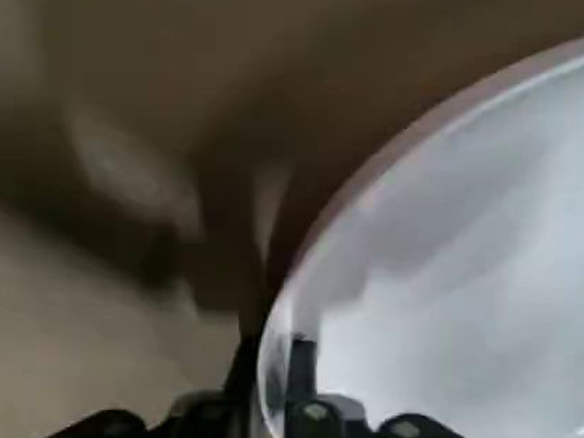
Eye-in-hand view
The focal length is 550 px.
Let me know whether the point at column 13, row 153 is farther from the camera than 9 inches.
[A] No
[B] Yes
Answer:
A
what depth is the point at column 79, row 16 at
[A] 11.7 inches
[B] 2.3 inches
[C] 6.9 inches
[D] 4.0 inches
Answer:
D
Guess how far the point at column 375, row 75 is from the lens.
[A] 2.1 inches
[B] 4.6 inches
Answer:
B
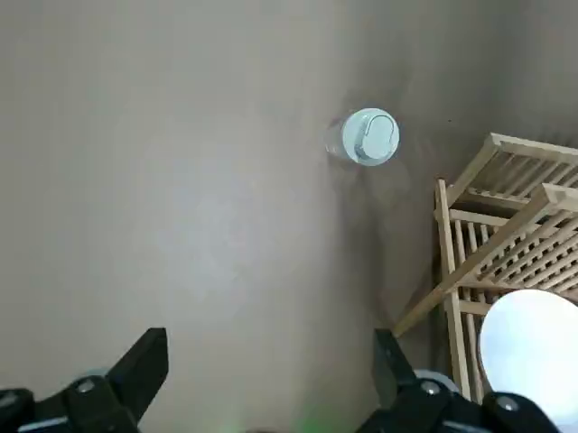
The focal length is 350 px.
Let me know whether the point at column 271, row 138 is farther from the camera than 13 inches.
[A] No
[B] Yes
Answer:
B
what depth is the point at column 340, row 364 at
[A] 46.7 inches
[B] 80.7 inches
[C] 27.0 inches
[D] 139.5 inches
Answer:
C
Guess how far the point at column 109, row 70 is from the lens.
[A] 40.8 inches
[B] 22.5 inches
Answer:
B
